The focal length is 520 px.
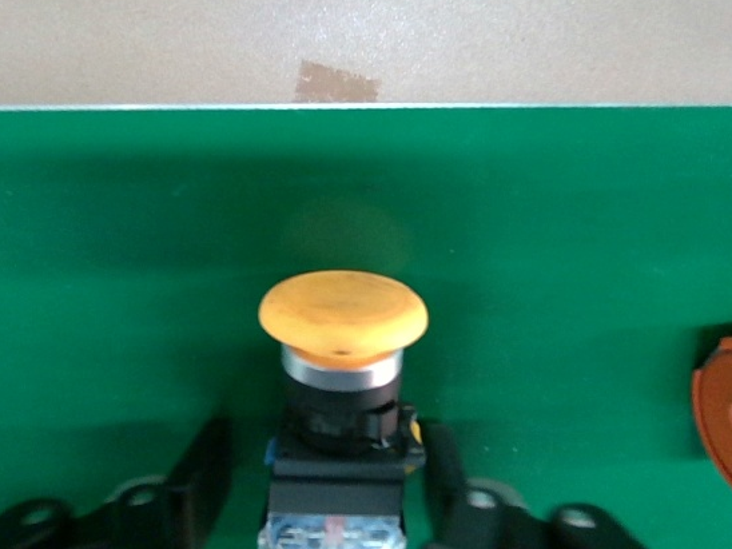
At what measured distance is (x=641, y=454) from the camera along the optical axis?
0.155m

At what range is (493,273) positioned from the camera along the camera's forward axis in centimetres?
13.5

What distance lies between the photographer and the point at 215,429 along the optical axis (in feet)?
0.477

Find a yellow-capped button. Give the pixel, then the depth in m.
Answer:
(339, 341), 0.110 m

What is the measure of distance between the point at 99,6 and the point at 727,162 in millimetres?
199

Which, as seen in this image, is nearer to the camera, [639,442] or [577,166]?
[577,166]

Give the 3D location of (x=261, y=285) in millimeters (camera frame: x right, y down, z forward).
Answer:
(-27, 3, 133)

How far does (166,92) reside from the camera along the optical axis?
0.183m

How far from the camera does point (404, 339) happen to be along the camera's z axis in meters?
0.114

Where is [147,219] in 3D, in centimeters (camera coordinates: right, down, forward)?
(-5.4, -1.4, 12.7)

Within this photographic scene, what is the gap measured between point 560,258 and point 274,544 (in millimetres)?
99

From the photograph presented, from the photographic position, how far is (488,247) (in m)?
0.133

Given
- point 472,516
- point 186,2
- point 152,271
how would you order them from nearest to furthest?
point 472,516
point 152,271
point 186,2

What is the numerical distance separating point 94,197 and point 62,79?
3.37 inches

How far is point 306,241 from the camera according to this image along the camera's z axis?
0.130 metres

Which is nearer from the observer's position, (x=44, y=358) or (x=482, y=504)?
(x=482, y=504)

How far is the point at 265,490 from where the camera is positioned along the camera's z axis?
150 mm

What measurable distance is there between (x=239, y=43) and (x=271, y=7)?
17 mm
